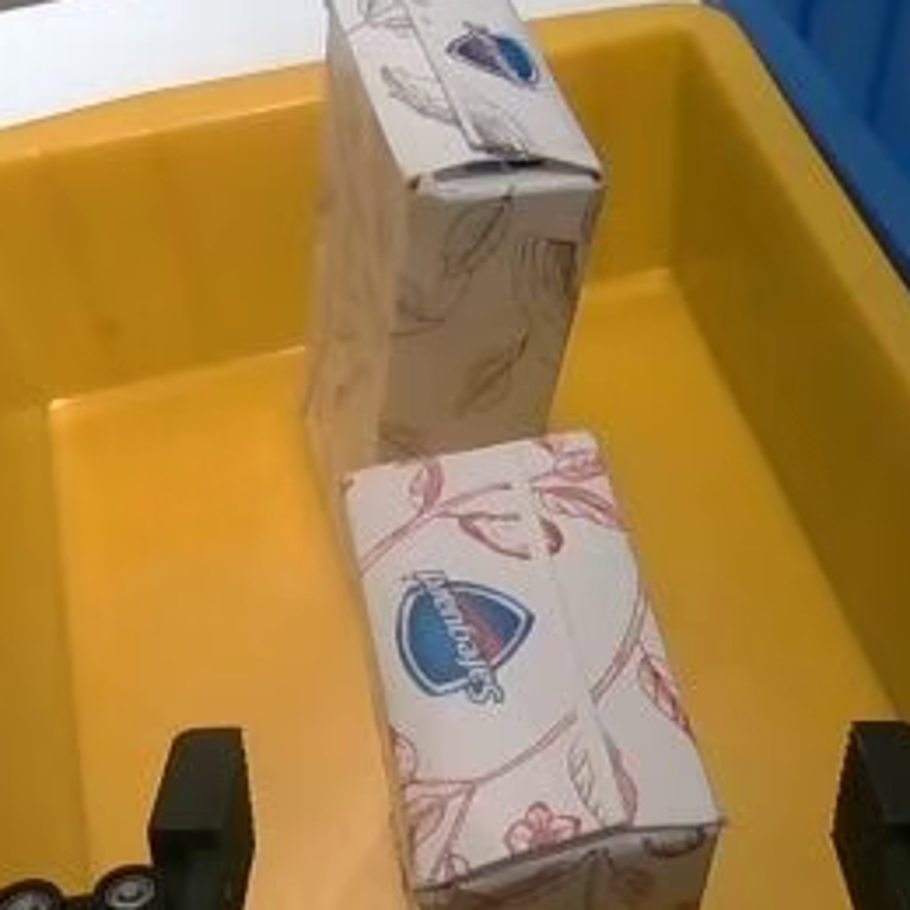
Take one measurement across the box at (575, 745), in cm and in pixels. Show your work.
Actual span ≈ 3.3 cm
Edge pixels: (393, 778), (686, 726)
Span in the image = √((686 − 393)² + (778 − 726)²) = 298 px
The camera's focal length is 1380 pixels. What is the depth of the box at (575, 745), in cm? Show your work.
Depth = focal length × actual span ÷ span in the image = 1380 × 3.3 ÷ 298 = 15.3 cm
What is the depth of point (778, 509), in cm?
29.9
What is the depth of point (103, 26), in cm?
41.1
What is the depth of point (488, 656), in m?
0.16
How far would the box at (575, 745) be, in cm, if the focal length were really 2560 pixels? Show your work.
Depth = focal length × actual span ÷ span in the image = 2560 × 3.3 ÷ 298 = 28.3 cm
